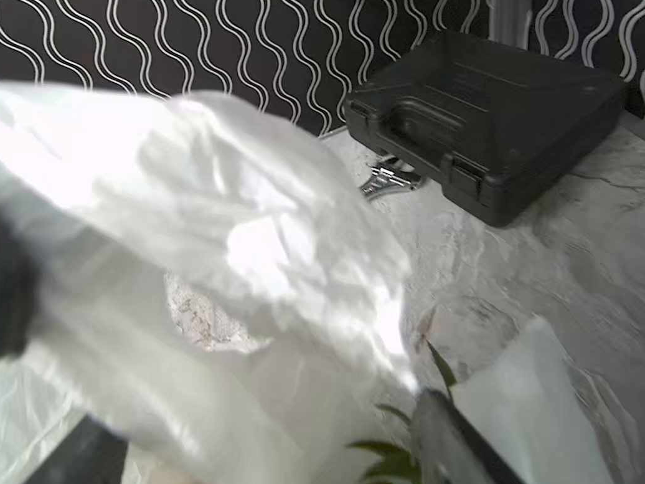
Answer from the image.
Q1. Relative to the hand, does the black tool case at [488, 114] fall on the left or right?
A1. right

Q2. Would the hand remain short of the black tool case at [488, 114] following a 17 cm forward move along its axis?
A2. yes

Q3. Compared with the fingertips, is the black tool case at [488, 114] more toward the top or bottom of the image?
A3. top

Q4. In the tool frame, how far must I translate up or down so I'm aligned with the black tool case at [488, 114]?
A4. down by 4.6 cm

